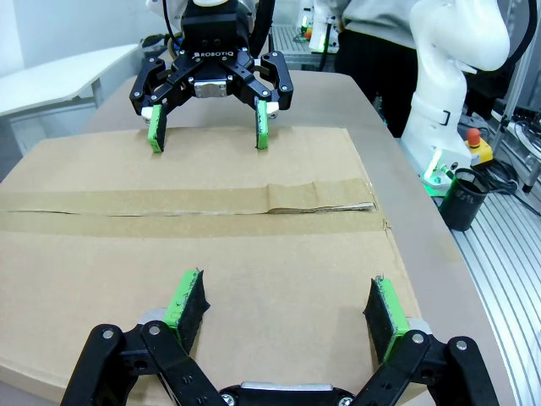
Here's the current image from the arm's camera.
Depth reading at the spot at (184, 298)? (Unit: centimetres) -> 11.4 centimetres
Depth reading at the spot at (173, 185)? (Unit: centimetres) -> 22.2 centimetres
Depth reading at the spot at (427, 143)? (Unit: centimetres) -> 57.3 centimetres
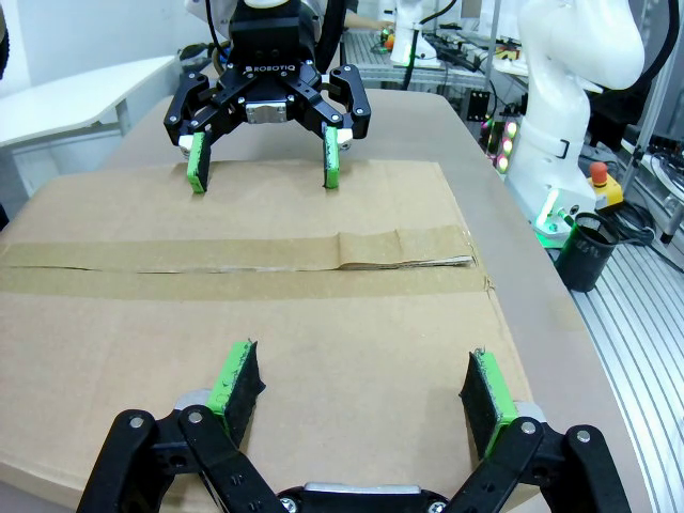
Depth reading at the spot at (418, 51)? (Unit: centimetres) -> 135.2 centimetres
Depth reading at the spot at (548, 455)? (Unit: centimetres) -> 8.4 centimetres
Depth reading at the spot at (125, 17)? (Unit: centimetres) -> 170.6 centimetres
